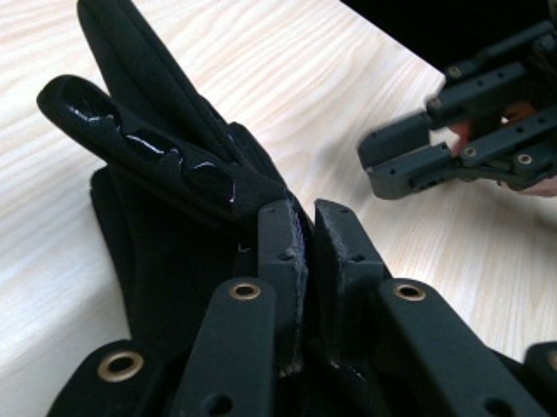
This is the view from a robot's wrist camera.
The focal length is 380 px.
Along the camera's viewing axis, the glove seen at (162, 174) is 111 millimetres out.
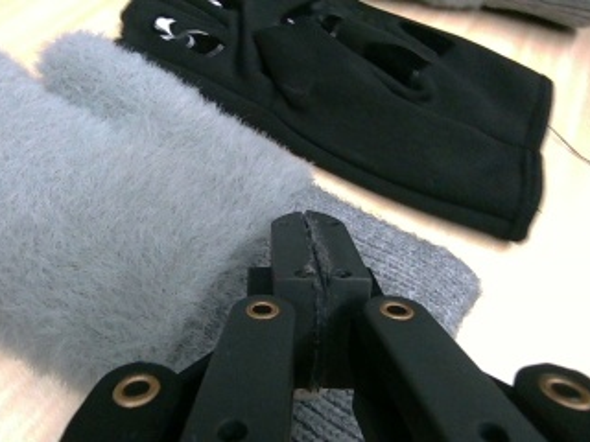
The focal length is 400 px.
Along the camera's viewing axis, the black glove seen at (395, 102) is 162 millimetres out.
